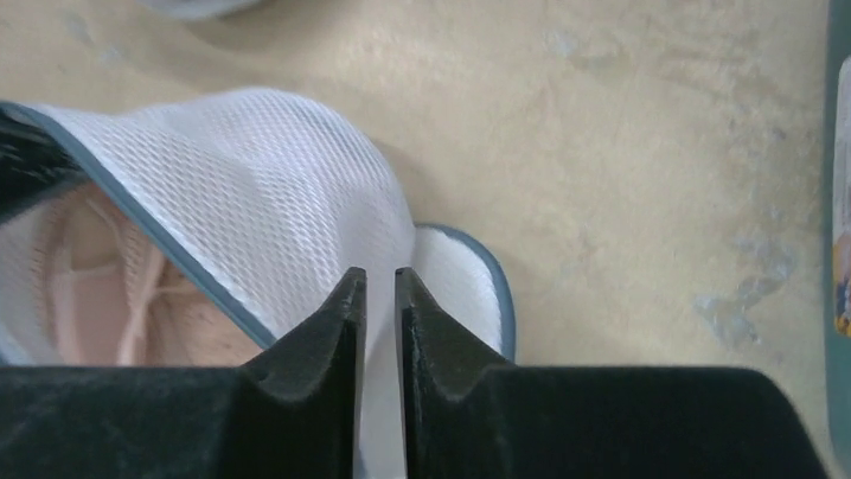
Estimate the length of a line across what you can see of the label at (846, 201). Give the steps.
Real span ≈ 12.3 cm
Opposite edges: (846, 61), (846, 334)
Apparent span = 334 − 61 = 273 px
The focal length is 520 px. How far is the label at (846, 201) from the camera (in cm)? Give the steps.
Depth = focal length × real span / apparent span = 520 × 12.3 / 273 = 23.4 cm
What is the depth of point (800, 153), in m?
0.26
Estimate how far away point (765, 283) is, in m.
0.26
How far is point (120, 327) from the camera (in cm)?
24.4
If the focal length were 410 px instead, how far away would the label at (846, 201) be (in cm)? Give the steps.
Depth = focal length × real span / apparent span = 410 × 12.3 / 273 = 18.5 cm
